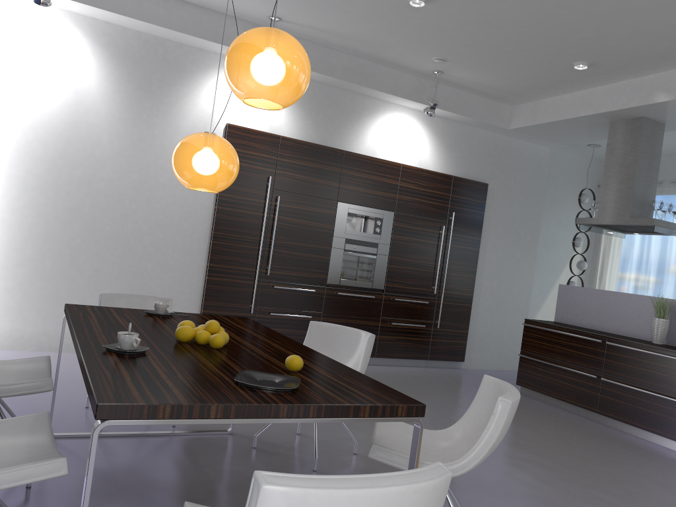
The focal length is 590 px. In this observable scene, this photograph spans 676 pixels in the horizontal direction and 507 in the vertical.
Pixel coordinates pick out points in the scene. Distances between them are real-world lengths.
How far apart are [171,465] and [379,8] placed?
409 centimetres

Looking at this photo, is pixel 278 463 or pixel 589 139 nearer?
pixel 278 463

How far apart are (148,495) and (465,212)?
18.8 ft

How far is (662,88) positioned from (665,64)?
0.86 feet

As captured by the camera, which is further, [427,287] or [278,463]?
[427,287]

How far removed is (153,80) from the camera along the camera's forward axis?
5838mm

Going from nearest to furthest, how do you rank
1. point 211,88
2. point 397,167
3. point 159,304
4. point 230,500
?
1. point 230,500
2. point 159,304
3. point 211,88
4. point 397,167

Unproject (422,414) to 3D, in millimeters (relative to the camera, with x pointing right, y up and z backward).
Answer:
(309, -585, -2130)

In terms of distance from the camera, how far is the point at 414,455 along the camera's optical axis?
84.2 inches

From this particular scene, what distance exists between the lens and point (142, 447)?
3.46 meters

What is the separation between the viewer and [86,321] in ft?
9.54

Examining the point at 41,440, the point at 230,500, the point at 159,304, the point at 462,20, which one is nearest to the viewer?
the point at 41,440

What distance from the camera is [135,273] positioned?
5.87m

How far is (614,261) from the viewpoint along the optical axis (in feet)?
31.7

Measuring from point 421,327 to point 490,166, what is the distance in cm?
237

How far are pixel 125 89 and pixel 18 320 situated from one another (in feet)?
7.91

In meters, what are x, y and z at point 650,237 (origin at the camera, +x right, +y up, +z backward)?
(4.90, 0.24, -9.17)

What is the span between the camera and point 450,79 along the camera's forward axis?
686 centimetres

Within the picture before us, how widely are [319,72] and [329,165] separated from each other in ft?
3.35

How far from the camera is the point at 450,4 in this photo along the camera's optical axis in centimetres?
494

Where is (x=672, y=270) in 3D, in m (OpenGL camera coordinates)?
(5.00, -0.25, -8.76)

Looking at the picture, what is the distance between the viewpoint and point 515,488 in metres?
3.61

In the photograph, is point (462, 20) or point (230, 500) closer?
point (230, 500)
